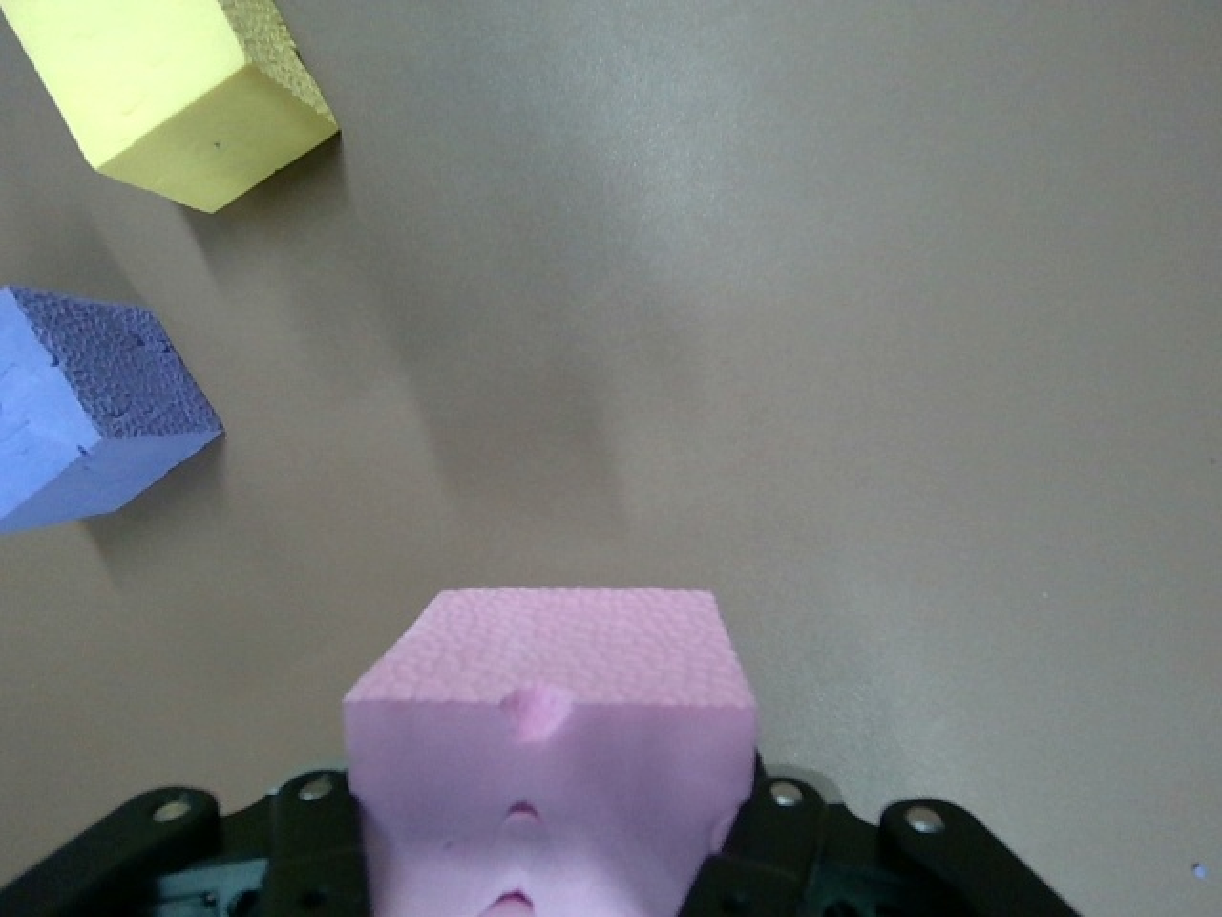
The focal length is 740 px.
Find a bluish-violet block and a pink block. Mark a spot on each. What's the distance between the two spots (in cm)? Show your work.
Bluish-violet block: pixel (104, 409), depth ≈ 24.3 cm
Pink block: pixel (554, 740), depth ≈ 9.7 cm
Gap in the image plane ≈ 17.1 cm
Depth gap = 24.3 - 9.7 = 14.6 cm
Distance = √(gap in the image plane² + depth gap²) = √(17.1² + 14.6²) = 22.5 cm
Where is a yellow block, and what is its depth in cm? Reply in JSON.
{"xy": [188, 100], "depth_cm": 22.3}
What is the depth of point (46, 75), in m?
0.23
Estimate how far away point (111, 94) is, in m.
0.23
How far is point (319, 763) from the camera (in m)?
0.31
